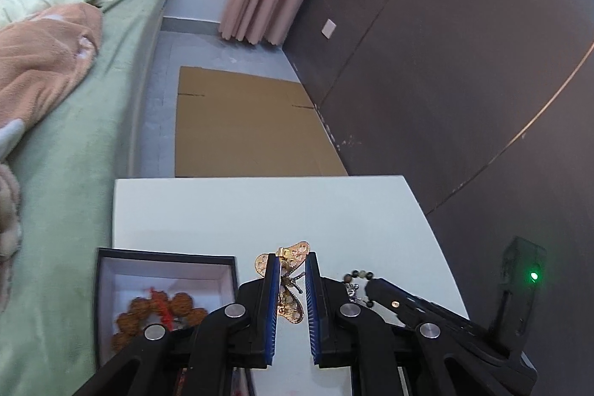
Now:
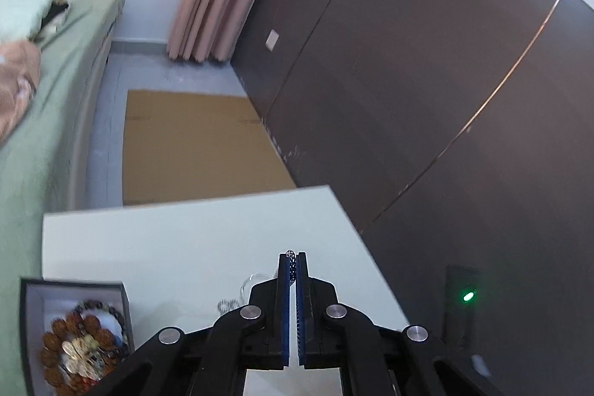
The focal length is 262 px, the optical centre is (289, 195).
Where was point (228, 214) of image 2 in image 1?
[319, 192]
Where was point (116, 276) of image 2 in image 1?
[205, 249]
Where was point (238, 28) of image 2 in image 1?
[293, 14]
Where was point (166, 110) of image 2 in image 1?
[220, 89]
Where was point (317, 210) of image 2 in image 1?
[396, 197]
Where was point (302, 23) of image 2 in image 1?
[361, 14]
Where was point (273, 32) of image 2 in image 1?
[329, 21]
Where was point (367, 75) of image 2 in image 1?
[428, 72]
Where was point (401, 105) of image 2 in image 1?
[461, 105]
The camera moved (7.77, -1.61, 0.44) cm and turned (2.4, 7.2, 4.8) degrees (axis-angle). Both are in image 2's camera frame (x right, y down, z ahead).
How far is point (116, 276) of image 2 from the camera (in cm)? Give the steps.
Match in image 1: (205, 249)
Lens distortion: too large to triangulate
Depth by eye: about 22.0 cm
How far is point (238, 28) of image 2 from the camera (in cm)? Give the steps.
Match in image 1: (293, 14)
Lens distortion: too large to triangulate
Depth by eye: about 135.8 cm
